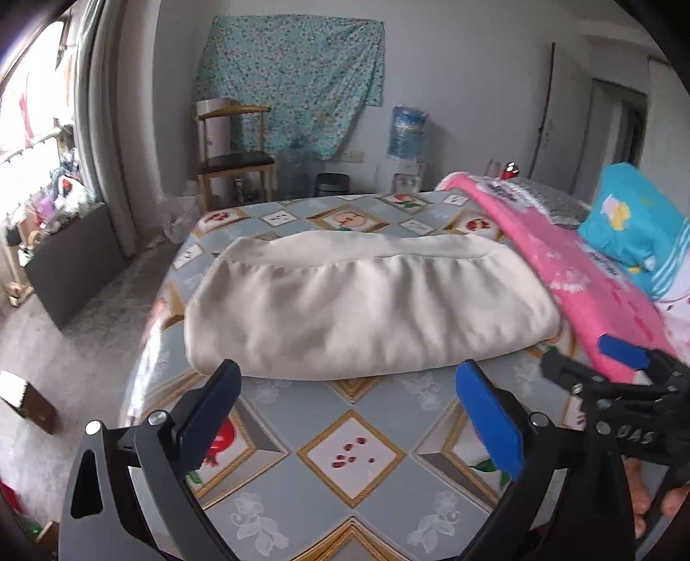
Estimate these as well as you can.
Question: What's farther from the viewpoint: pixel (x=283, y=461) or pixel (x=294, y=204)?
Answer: pixel (x=294, y=204)

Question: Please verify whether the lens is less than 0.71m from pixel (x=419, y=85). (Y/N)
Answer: N

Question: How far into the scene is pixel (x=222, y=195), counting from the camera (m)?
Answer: I'd say 1.59m.

